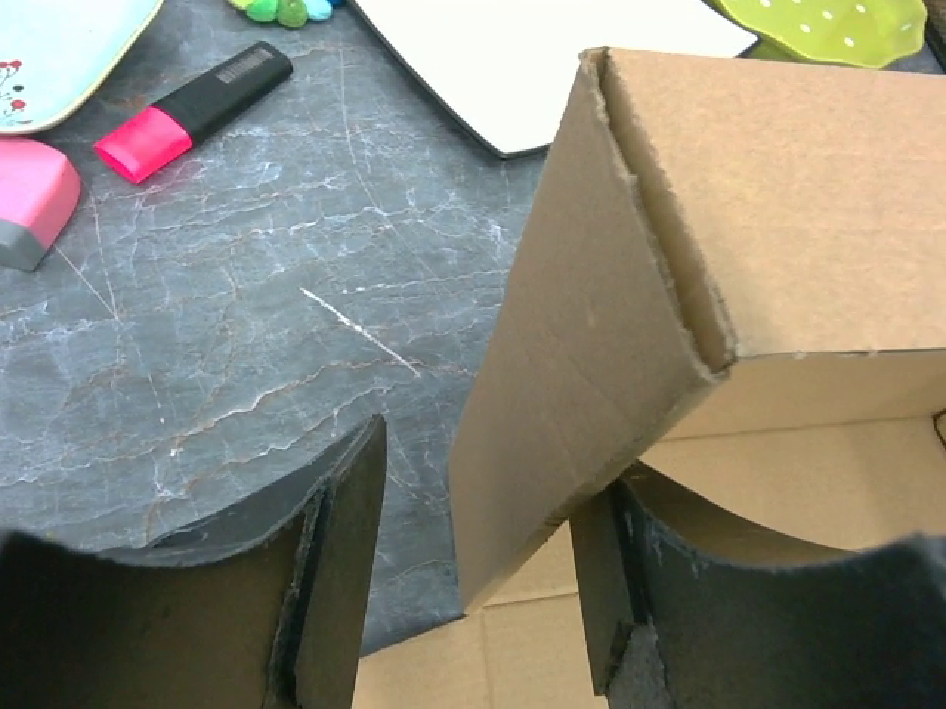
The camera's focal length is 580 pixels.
how far ahead along the gripper direction is the white plate at pixel [61, 45]
1. 14 cm 2. 21 cm
Answer: 2
left or right to line up w/ the paper box at pixel [727, 294]?
1. left 2. right
Answer: 2
Which direction, left or right, aligns the end effector with the white plate at pixel [61, 45]?
1. left 2. right
Answer: 1
